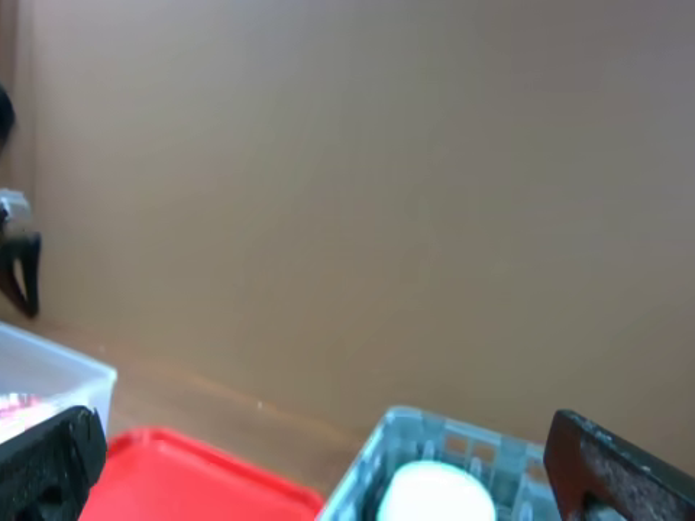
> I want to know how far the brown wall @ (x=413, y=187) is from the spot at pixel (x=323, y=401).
35.7 cm
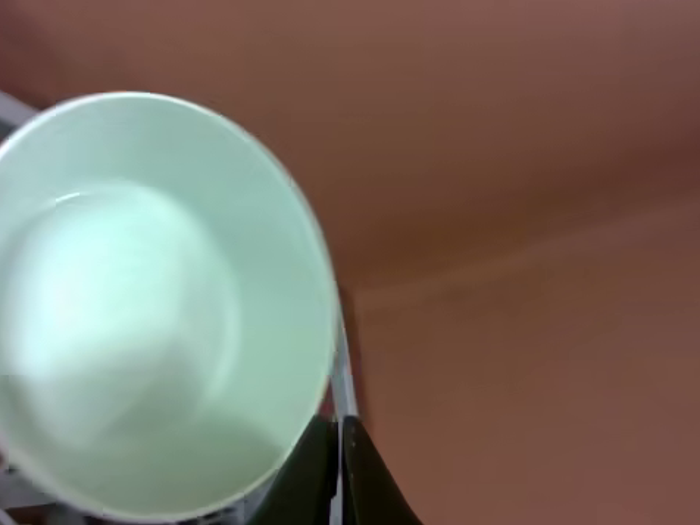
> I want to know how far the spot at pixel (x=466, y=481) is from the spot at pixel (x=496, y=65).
39.1 cm
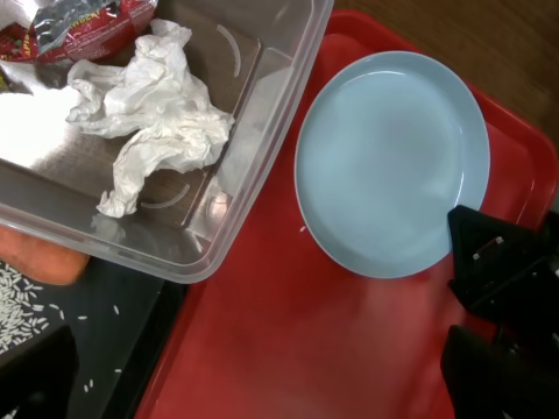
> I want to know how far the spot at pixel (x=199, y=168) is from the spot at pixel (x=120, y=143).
5.9 cm
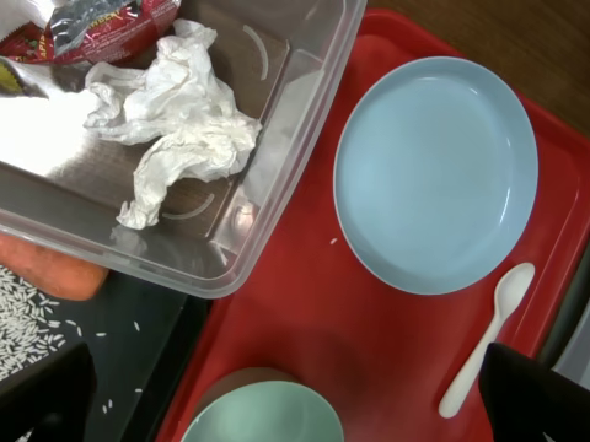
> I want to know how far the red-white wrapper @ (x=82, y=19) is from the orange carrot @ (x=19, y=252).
13.3 cm
